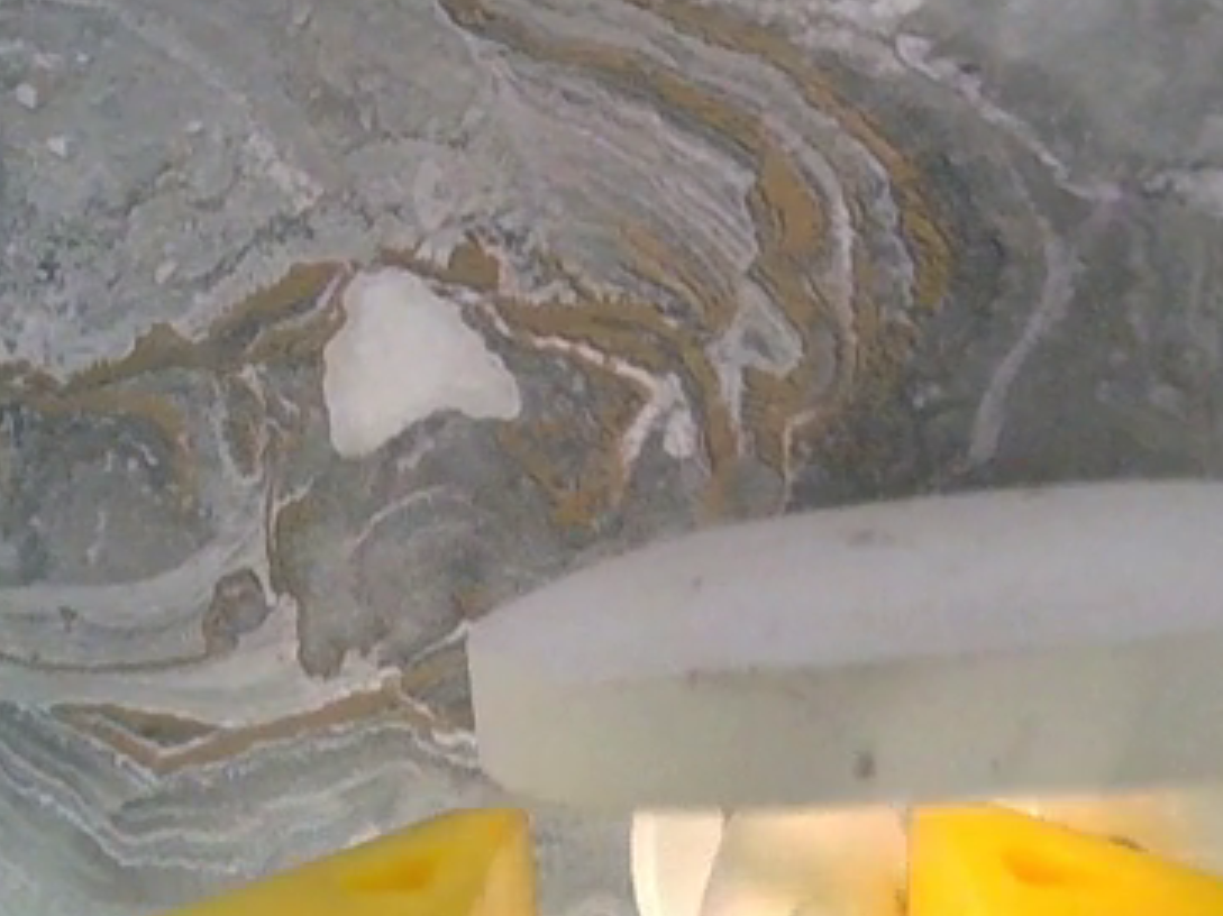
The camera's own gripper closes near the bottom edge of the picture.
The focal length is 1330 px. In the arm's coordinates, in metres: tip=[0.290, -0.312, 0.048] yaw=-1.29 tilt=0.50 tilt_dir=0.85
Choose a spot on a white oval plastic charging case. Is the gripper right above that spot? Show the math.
White oval plastic charging case: pixel (1160, 665)
Where the gripper would land: (738, 840)
Offset right in the image ≈ 0.029 m
Offset up in the image ≈ 0.021 m
Image right, in the arm's axes = (cos(yaw), sin(yaw)) = (cos(-1.29), sin(-1.29)) = (0.277, -0.961)
Image up, in the arm's axes = (-sin(yaw), cos(yaw)) = (0.961, 0.277)
Move = offset right × image right + offset up × image up = 0.029 × (0.277, -0.961) + 0.021 × (0.961, 0.277) = (0.028, -0.022) m
Target = tip + move = (0.290, -0.312) + (0.028, -0.022) = (0.318, -0.334) m
Distance to move = √(0.028² + (-0.022)²) = 0.036 m
Lined up (within 0.02 m)? 0.036 ≥ 0.02, so no
